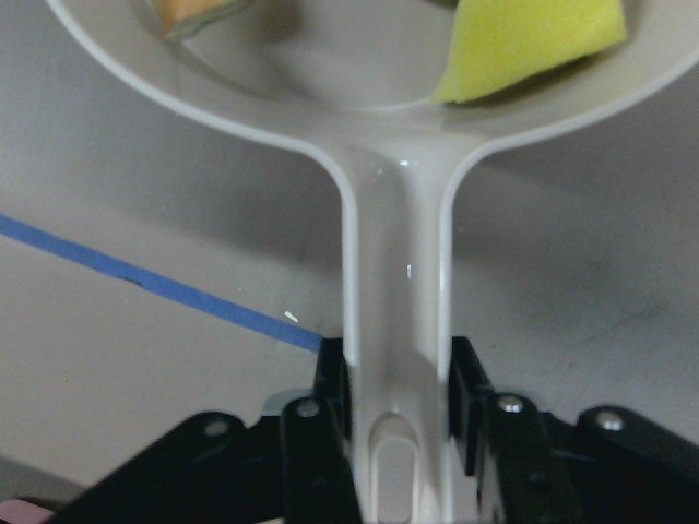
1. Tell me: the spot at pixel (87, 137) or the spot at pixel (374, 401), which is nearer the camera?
The spot at pixel (374, 401).
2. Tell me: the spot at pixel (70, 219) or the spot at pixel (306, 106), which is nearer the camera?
The spot at pixel (306, 106).
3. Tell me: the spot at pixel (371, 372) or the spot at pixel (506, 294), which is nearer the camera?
The spot at pixel (371, 372).
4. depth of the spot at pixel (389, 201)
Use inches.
6.1 inches.
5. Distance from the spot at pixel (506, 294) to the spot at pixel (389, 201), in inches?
4.9 inches.
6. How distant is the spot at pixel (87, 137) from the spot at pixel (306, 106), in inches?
5.2 inches.
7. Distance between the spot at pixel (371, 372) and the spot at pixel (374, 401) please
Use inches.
0.4 inches.
